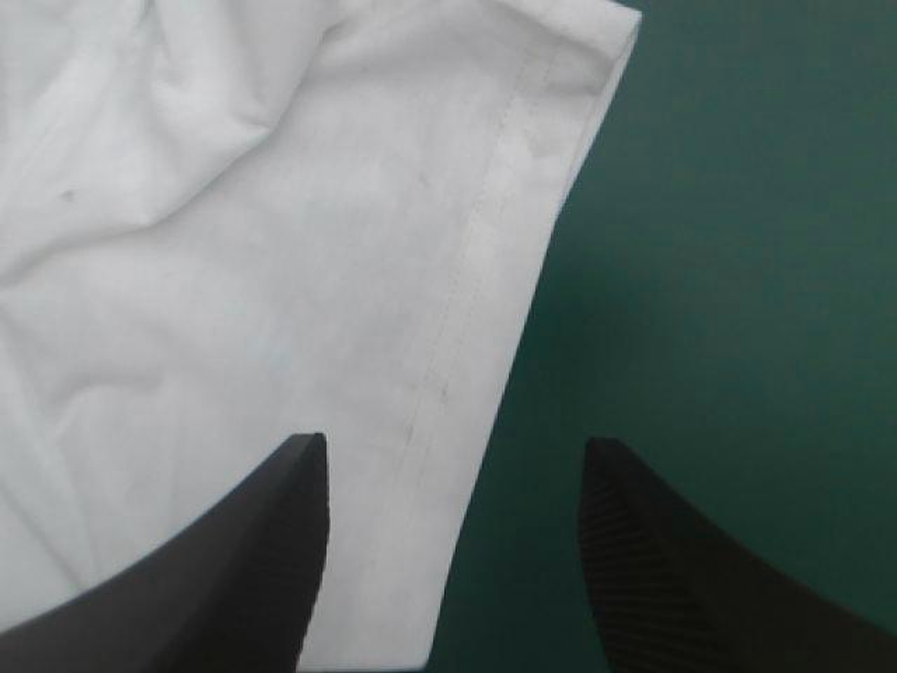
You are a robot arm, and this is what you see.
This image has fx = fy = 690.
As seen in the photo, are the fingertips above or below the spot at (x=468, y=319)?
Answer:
below
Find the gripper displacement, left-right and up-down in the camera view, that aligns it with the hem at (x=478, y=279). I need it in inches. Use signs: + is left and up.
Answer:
(-0.3, +0.5)
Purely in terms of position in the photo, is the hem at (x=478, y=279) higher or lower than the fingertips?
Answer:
higher
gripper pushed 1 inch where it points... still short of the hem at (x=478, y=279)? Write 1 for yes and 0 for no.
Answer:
1
